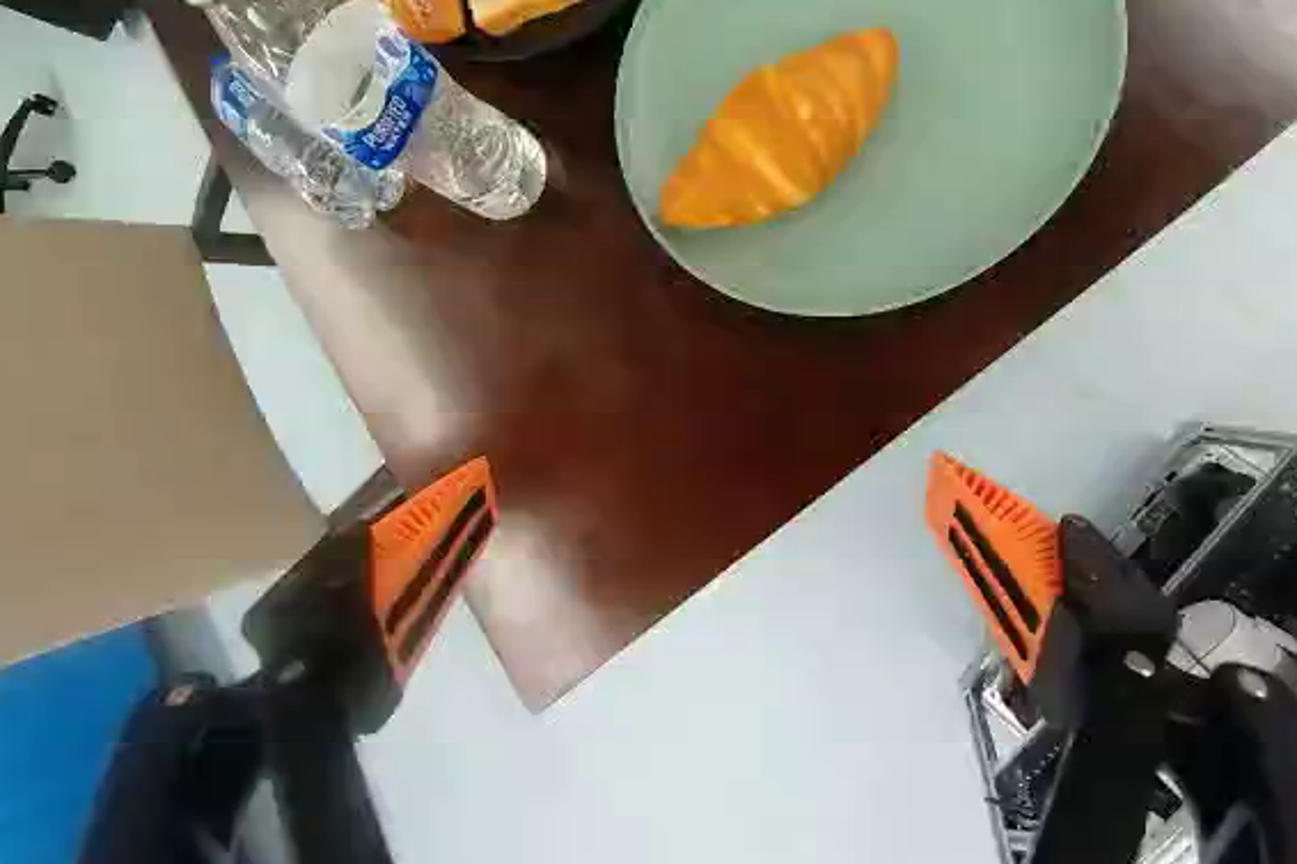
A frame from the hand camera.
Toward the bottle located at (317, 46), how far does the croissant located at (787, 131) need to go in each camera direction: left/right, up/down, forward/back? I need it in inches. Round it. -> Left by 8 inches, then up by 1 inch, then back by 1 inch
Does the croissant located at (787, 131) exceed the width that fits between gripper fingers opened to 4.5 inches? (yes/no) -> No
